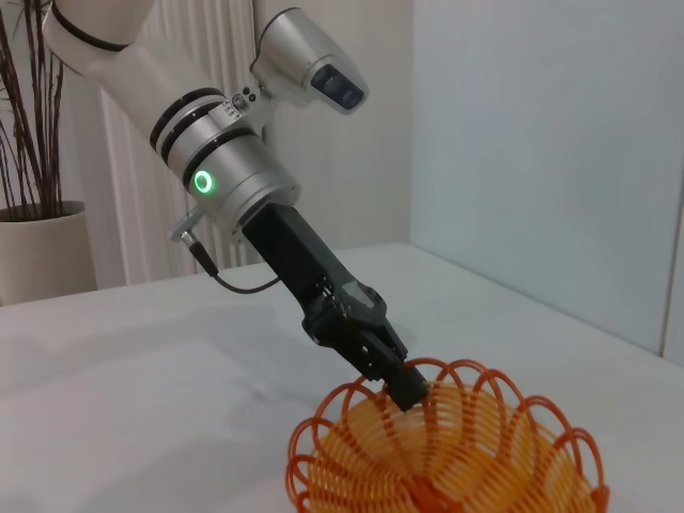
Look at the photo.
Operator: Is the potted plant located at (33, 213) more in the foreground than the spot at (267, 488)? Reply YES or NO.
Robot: NO
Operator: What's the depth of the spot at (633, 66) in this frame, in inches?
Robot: 20.7 inches
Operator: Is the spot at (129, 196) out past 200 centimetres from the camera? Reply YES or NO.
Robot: NO
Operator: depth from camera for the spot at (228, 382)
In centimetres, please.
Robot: 51.3 centimetres
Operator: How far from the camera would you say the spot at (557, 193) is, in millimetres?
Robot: 625 millimetres
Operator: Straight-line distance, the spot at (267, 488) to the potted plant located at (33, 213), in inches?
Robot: 86.4 inches
